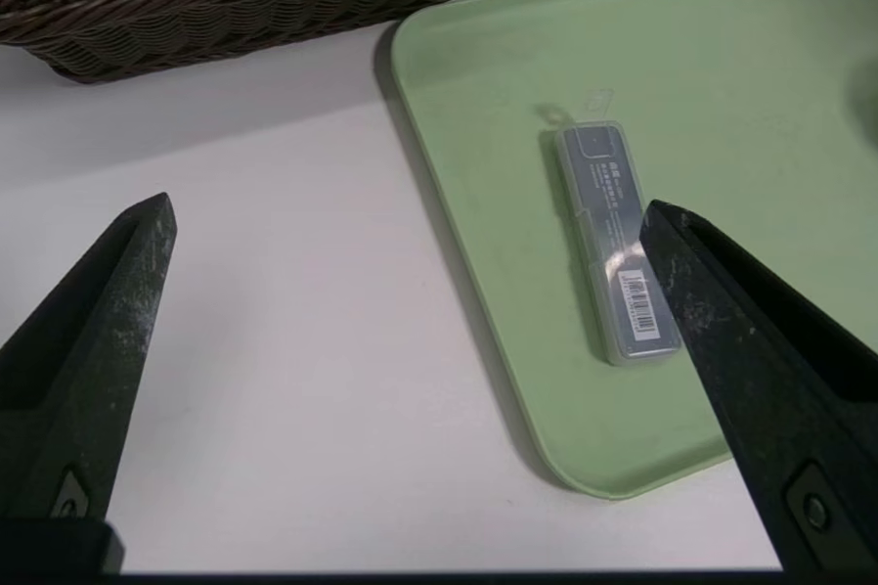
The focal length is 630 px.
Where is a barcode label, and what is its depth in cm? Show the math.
Position in the image: (635, 290)
Edge pixels: (630, 271), (647, 339)
Size in the image = sqrt((647 - 630)^2 + (339 - 271)^2) = 70 px
Physical size: about 3.3 cm
Depth = focal length * physical size / size in the image = 630 * 3.3 / 70 = 29.7 cm
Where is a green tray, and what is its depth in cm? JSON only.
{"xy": [747, 48], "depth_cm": 37.6}
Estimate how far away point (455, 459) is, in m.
0.29
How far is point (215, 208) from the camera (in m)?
0.32
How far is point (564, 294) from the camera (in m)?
0.31
